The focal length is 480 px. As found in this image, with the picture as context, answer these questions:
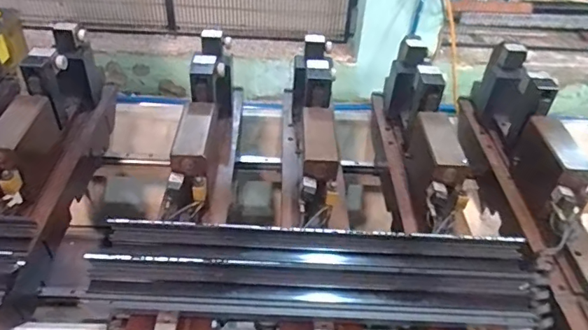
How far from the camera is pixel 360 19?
275.0 cm

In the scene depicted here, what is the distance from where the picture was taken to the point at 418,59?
3.962 ft

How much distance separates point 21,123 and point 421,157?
832 millimetres

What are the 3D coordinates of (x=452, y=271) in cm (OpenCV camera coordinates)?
(27.2, 18.3, 83.0)

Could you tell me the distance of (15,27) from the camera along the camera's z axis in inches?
71.82

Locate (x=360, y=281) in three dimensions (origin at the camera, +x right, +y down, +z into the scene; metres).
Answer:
(0.113, 0.198, 0.823)

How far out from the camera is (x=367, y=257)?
84.1cm

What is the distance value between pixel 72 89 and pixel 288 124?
55.6cm

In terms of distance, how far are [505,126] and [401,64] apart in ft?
1.048

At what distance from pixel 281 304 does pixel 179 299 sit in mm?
170

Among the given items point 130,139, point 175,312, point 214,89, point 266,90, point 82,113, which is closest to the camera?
point 175,312

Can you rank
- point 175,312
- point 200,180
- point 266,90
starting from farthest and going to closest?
point 266,90 > point 200,180 > point 175,312

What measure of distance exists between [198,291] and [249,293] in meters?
0.085

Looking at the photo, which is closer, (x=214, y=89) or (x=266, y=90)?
(x=214, y=89)

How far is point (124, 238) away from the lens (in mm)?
828

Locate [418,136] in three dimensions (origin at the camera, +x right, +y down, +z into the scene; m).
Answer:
(0.278, -0.063, 1.081)

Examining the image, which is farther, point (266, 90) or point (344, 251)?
point (266, 90)

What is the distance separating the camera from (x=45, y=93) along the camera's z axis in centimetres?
105.5

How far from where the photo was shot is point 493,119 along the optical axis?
51.46 inches

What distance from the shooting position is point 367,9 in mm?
2689

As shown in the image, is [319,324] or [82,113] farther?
[82,113]

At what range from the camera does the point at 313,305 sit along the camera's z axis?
813 millimetres

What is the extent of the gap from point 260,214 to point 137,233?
608 millimetres
